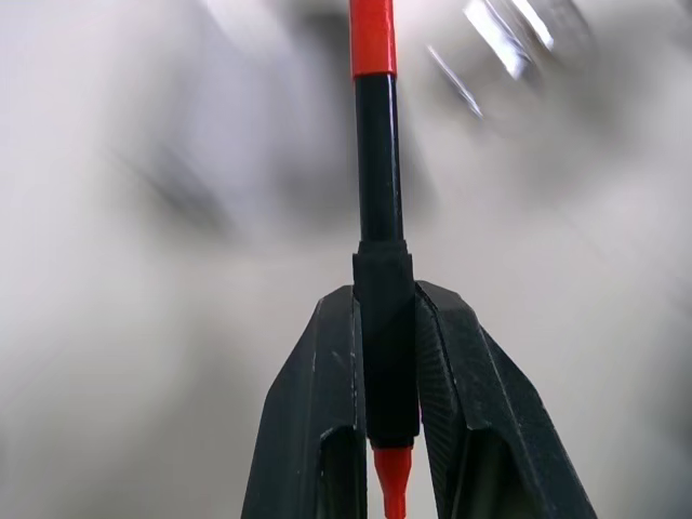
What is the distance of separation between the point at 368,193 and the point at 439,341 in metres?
0.037

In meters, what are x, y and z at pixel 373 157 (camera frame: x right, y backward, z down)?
(0.006, -0.093, -0.022)

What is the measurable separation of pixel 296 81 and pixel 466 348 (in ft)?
0.669

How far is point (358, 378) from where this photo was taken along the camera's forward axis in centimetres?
6.5

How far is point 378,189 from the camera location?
9.3cm

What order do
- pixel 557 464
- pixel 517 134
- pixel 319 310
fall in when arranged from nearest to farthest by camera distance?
1. pixel 557 464
2. pixel 319 310
3. pixel 517 134

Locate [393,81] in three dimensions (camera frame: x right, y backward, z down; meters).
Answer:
(0.010, -0.094, -0.040)

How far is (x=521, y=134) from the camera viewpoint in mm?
223

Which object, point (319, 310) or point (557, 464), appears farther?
point (319, 310)

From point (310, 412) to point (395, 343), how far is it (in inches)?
1.26

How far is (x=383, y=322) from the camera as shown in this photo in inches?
3.48

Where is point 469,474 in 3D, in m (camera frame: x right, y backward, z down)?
(0.018, -0.062, 0.031)

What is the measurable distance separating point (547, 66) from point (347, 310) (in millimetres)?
233

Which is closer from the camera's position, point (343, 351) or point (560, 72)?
point (343, 351)

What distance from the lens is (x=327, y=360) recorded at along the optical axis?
0.222ft

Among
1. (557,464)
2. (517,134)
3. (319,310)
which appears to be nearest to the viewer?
(557,464)

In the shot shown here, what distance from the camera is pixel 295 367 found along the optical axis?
68mm

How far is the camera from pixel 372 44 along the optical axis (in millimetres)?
93

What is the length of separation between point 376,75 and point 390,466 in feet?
0.281

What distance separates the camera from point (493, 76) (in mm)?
240

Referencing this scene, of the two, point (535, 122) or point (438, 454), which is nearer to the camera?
point (438, 454)

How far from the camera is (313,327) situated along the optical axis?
0.251 feet

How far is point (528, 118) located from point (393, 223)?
174mm
